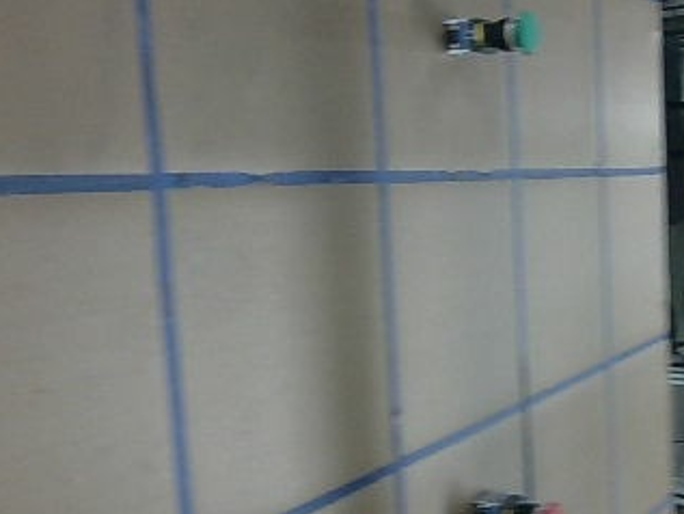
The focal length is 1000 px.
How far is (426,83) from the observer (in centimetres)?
87.2

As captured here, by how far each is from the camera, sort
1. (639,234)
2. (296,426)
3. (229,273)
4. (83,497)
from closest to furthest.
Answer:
(83,497)
(229,273)
(296,426)
(639,234)

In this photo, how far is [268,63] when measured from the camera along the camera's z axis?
708 millimetres

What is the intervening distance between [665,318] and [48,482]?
1.05 metres

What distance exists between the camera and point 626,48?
1.25m

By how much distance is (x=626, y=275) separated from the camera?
1.28 m

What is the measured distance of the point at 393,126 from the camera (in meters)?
0.83

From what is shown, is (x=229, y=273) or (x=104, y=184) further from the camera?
(x=229, y=273)

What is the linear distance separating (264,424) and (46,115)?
26.2cm

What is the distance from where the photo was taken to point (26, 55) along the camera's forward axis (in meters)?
0.55

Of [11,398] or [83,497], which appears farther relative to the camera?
[83,497]

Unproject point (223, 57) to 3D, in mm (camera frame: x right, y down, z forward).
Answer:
(-76, -130, 671)

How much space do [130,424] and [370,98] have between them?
329 mm

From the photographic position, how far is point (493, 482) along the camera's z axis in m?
0.99

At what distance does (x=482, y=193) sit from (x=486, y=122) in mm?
69

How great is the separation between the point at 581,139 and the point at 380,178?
0.42 m

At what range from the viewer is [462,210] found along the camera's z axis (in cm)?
92.6

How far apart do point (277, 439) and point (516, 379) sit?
377 mm

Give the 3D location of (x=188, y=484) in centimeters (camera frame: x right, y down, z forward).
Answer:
(-9.6, 14.5, 65.4)

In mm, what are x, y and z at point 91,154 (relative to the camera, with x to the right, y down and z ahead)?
(-139, -57, 590)

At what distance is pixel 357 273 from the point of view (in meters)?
0.80

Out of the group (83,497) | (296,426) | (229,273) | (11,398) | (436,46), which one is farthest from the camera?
(436,46)

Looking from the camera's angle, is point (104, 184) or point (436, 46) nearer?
point (104, 184)
